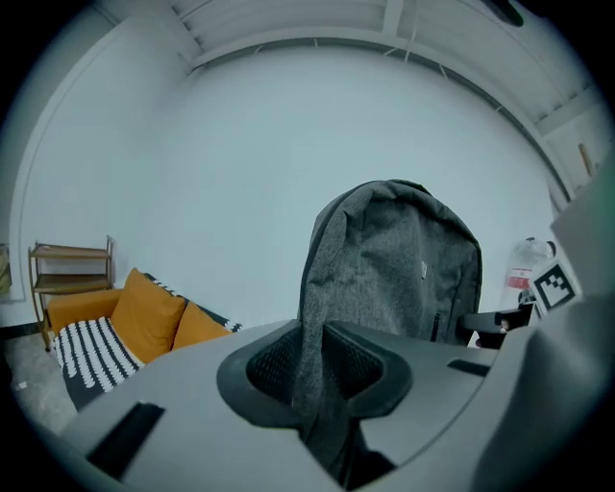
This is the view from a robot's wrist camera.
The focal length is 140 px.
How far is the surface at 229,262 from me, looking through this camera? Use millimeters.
584 mm.
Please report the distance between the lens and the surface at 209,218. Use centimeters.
60.3 cm.
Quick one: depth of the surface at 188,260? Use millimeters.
612 mm.
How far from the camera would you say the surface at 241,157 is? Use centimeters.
59.3 cm.
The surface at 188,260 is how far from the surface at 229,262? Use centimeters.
26.2 cm.
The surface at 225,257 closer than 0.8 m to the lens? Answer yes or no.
Yes.
